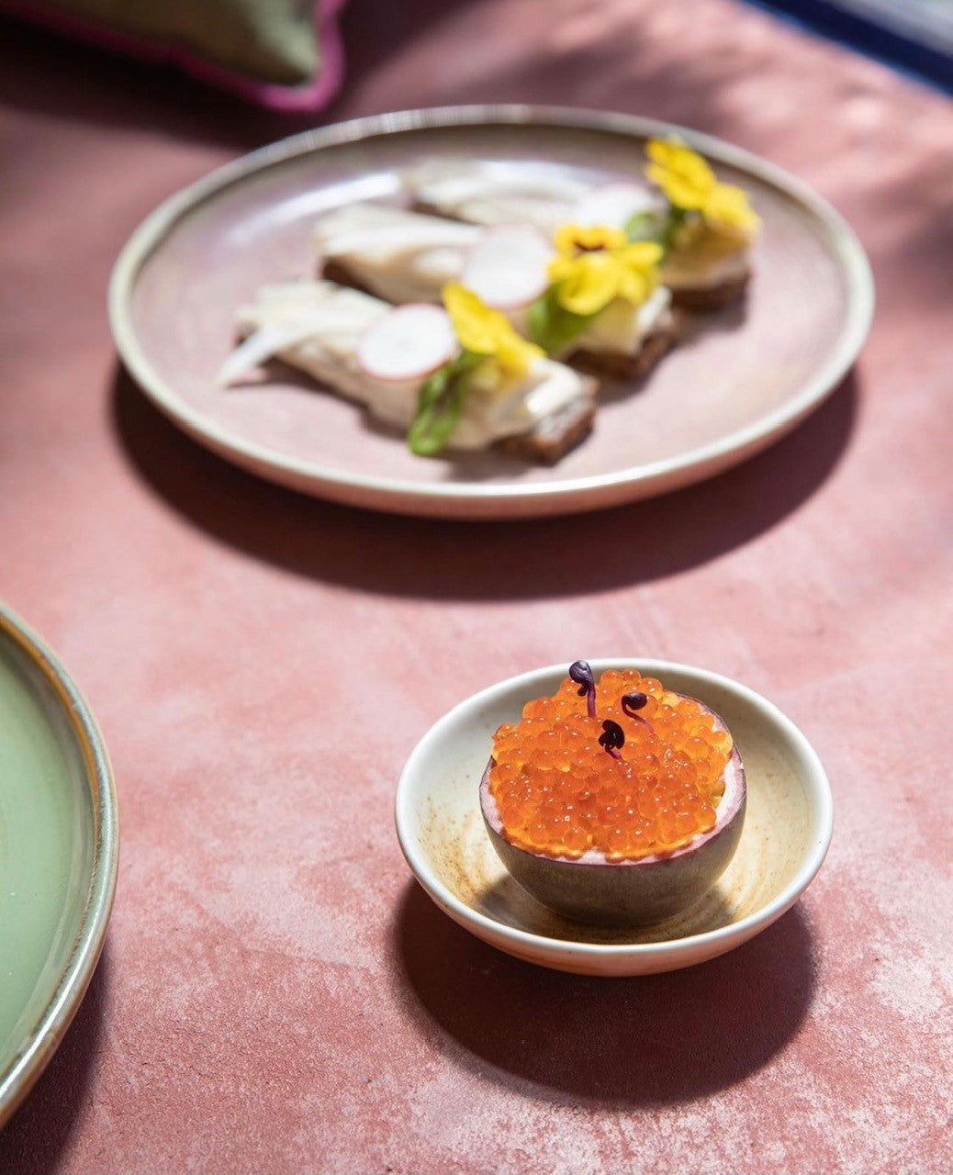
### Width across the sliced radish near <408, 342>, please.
~28 millimeters

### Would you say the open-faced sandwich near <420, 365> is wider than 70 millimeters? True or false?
false

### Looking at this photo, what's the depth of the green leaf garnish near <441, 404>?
~529 millimeters

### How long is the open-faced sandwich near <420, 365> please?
~100 millimeters

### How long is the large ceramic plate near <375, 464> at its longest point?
~220 millimeters

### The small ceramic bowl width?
~90 millimeters

